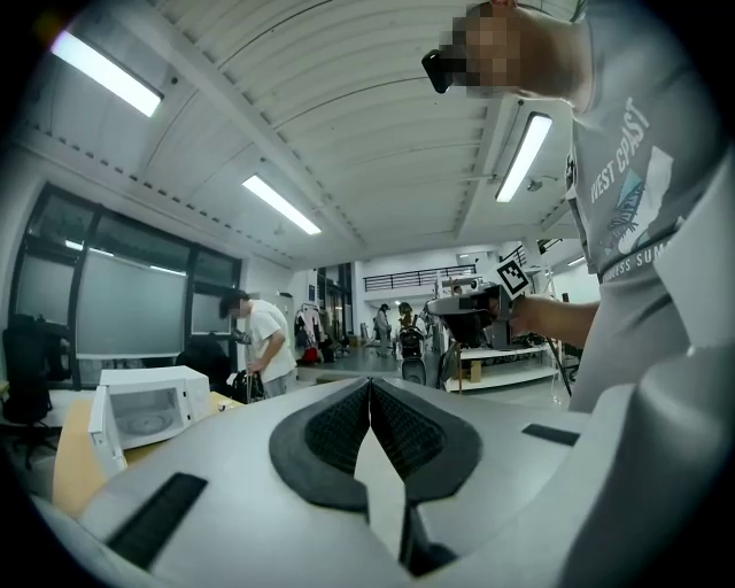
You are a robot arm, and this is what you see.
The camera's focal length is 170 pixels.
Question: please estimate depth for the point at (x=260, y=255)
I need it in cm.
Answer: About 326.9 centimetres.

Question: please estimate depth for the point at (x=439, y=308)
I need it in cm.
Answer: About 29.2 centimetres.

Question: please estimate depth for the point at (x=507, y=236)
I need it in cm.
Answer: About 294.2 centimetres.

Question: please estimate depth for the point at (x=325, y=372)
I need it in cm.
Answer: About 346.2 centimetres.

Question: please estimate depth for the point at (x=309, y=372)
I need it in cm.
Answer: About 355.2 centimetres.

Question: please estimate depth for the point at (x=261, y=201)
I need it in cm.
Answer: About 206.8 centimetres.

